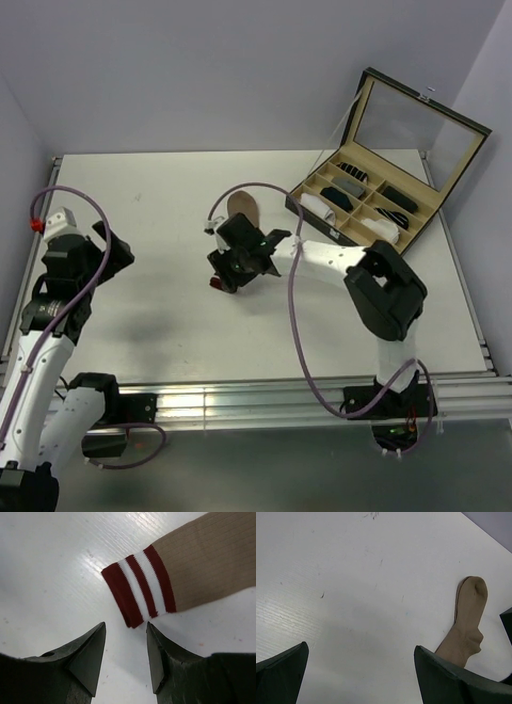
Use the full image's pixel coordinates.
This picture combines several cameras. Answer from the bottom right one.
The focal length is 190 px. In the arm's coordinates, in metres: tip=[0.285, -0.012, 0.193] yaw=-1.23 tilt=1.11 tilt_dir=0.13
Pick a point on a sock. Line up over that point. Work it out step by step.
Sock: at (463, 630)
Going straight down, the gripper lands at: (323, 654)
Error right in the picture ≈ 0.319 m
Error up in the picture ≈ 0.065 m
Picture right, in the arm's axes = (cos(yaw), sin(yaw)) = (cos(-1.23), sin(-1.23)) = (0.334, -0.942)
Picture up, in the arm's axes = (-sin(yaw), cos(yaw)) = (0.942, 0.334)
Move = error right × picture right + error up × picture up = 0.319 × (0.334, -0.942) + 0.065 × (0.942, 0.334) = (0.168, -0.279) m
Goal = tip + move = (0.285, -0.012) + (0.168, -0.279) = (0.453, -0.291) m
Distance to move = √(0.168² + (-0.279)²) = 0.326 m
Lined up before moving (within 0.02 m)? 0.326 ≥ 0.02, so no
